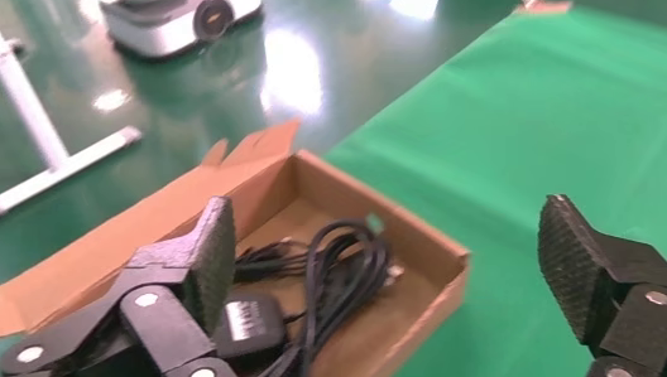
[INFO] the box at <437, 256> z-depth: 389 mm
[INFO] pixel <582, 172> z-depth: 483 mm
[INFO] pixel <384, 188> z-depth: 486 mm
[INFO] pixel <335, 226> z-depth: 408 mm
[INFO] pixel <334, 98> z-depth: 1933 mm
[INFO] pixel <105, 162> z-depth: 1709 mm
